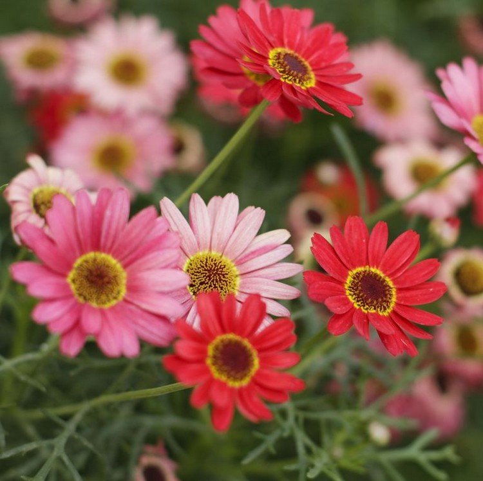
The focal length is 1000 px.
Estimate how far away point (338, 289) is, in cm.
28.7
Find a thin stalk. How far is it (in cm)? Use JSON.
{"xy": [223, 153], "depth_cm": 30.9}
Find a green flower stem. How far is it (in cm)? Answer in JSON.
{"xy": [104, 400], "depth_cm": 31.5}
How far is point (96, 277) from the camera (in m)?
0.275
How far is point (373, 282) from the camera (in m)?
0.296
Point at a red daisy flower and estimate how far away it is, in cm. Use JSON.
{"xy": [375, 283], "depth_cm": 29.6}
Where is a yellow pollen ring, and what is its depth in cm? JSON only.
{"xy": [98, 280], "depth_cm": 27.5}
